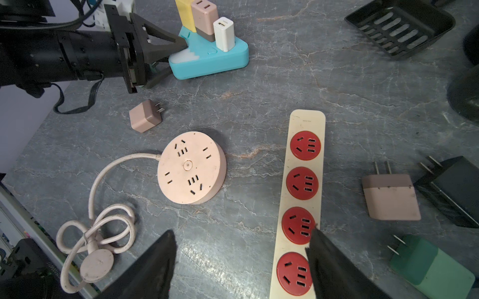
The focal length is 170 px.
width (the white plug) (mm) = 30
